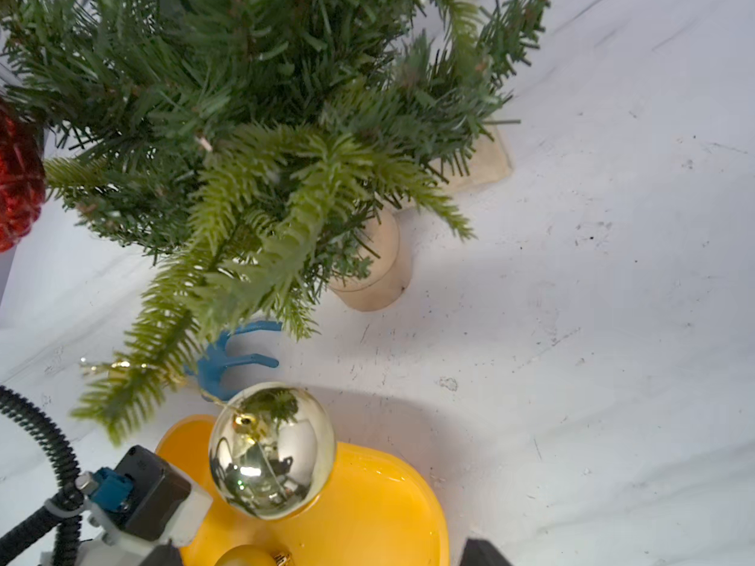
<question>Would the shiny gold bauble at pixel column 273, row 438 make it through a 2.5 cm-wide passage? Write 1 for yes and 0 for no.</question>
<answer>0</answer>
<question>Give the depth of the shiny gold bauble at pixel column 273, row 438 relative to the camera. I need it in cm.</question>
<answer>I'd say 18.6 cm.</answer>
